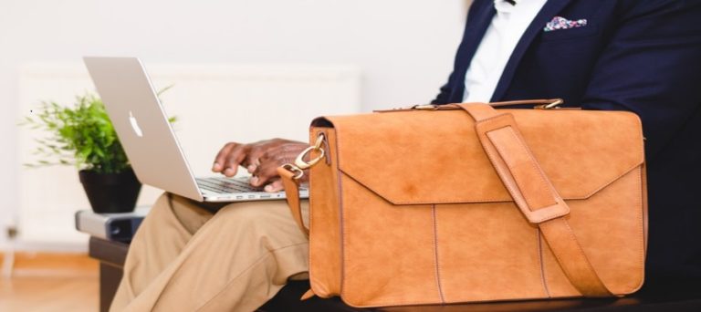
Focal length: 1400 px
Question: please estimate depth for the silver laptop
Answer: 1.83 metres

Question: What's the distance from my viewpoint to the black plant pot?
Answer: 2.48 metres

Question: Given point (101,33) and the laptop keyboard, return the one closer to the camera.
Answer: The laptop keyboard

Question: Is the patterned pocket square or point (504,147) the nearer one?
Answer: Point (504,147)

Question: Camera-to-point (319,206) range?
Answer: 1.61 metres

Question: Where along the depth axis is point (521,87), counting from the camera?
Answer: 1.86 metres

